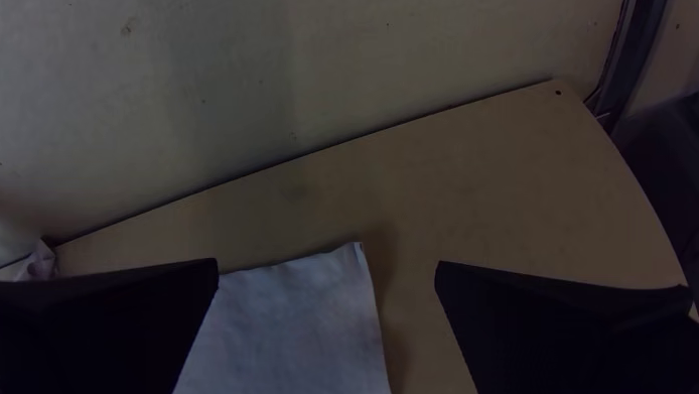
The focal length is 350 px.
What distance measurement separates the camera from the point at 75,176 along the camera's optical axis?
294 mm

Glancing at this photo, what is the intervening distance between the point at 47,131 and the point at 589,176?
516 mm

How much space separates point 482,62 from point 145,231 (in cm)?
39.5

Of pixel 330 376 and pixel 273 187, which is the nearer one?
pixel 330 376

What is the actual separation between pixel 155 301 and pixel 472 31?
310mm

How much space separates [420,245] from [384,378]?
0.107 meters

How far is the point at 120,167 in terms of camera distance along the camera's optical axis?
305 mm

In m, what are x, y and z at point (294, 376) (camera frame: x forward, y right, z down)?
(0.231, -0.039, 0.134)

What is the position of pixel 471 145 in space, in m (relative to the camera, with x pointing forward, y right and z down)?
(0.305, 0.114, -0.047)

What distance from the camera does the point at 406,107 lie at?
0.334 metres

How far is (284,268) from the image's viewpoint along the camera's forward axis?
0.277m

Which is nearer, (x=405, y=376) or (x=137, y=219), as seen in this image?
(x=405, y=376)

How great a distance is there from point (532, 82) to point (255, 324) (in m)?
0.375

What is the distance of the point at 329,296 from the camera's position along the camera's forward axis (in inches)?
10.13

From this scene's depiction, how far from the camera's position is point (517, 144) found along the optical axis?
11.65 inches

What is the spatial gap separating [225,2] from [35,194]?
13.29 inches

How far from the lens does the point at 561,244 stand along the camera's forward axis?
243 millimetres

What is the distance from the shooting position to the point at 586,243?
0.238 metres

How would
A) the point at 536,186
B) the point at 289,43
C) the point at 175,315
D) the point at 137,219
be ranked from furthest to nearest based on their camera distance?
1. the point at 137,219
2. the point at 536,186
3. the point at 289,43
4. the point at 175,315

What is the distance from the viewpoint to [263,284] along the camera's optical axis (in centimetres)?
27.5

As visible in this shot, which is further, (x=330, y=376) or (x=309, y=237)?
(x=309, y=237)

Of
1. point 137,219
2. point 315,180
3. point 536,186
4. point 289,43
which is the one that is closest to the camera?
point 289,43

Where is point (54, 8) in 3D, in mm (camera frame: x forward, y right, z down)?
(155, -215, -137)
